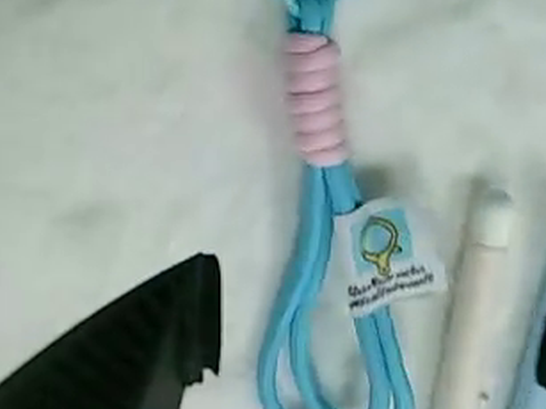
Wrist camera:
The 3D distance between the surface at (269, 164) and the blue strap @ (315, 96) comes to 2.4 cm.
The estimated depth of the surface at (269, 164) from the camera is 22.7 cm.
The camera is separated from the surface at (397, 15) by 22.3 cm.
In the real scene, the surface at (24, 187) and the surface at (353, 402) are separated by 12.0 cm, point to point.
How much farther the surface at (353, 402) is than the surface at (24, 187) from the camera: 4.1 cm.
